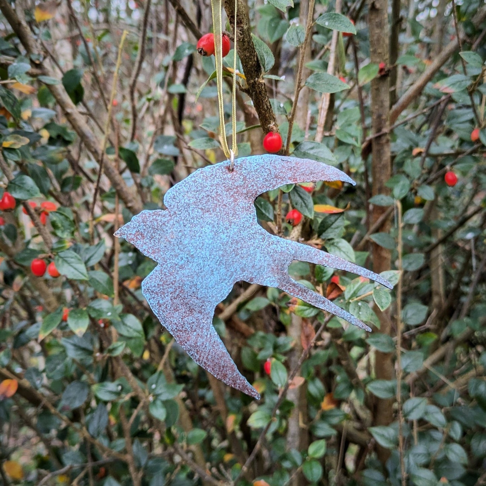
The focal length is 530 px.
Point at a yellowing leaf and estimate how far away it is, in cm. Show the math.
Position in the image: (328, 209)
Edges: (314, 208), (348, 208)
Span in pixels = 348 - 314 = 34 px
Actual span ≈ 1.6 cm
Depth = focal length · actual span / span in pixels = 530 · 1.6 / 34 = 24.9 cm
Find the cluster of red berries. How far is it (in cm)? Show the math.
Position in the image: (210, 46)
Edges: (196, 46), (229, 43)
Span in pixels = √((229 - 196)² + (46 - 43)²) = 33 px
Actual span ≈ 1.4 cm
Depth = focal length · actual span / span in pixels = 530 · 1.4 / 33 = 22.5 cm
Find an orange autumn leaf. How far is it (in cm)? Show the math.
Position in the image: (306, 334)
Edges: (306, 349), (307, 320)
Span in pixels = √((307 - 306)² + (349 - 320)²) = 29 px
Actual span ≈ 1.5 cm
Depth = focal length · actual span / span in pixels = 530 · 1.5 / 29 = 27.4 cm
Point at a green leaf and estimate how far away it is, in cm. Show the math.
Position in the image: (325, 83)
Edges: (305, 80), (349, 87)
Span in pixels = √((349 - 305)² + (87 - 80)²) = 45 px
Actual span ≈ 1.8 cm
Depth = focal length · actual span / span in pixels = 530 · 1.8 / 45 = 21.2 cm
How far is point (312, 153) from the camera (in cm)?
22.4
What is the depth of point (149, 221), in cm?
19.2
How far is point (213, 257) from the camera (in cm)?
18.5
